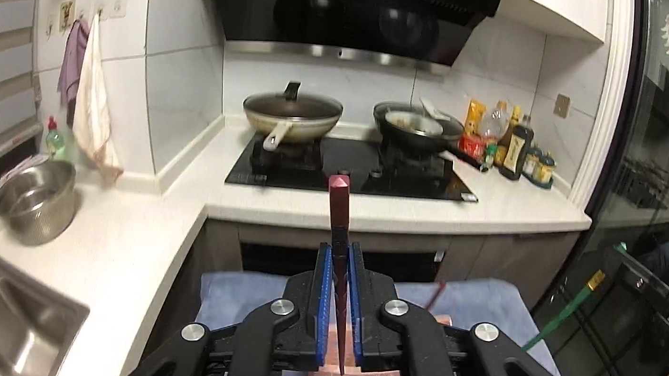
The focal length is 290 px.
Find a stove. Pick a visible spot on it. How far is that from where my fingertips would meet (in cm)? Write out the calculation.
Where the fingertips would meet: at (338, 250), depth: about 13.1 cm
Stove: at (395, 180), depth: about 89.4 cm
Forward = object depth - fingertip depth = 89.4 - 13.1 = 76.3 cm
Right of the fingertips: about 17.4 cm
Down from the fingertips: about -1.8 cm
Total distance = sqrt(forward^2 + right^2 + down^2) = sqrt(76.3^2 + 17.4^2 + (-1.8)^2) = 78.3 cm
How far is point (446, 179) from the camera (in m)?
0.931
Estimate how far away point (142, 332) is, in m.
0.336
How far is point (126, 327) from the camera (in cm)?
32.1
